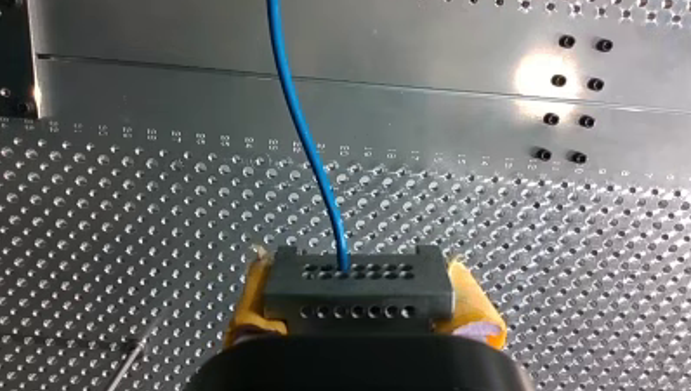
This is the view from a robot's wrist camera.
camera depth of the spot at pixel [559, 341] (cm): 49.4
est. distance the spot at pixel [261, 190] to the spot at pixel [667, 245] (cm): 36.3
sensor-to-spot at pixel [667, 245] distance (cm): 46.5
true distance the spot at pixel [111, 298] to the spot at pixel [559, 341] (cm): 42.0
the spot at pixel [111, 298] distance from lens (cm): 47.9
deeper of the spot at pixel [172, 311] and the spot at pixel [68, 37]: spot at pixel [172, 311]
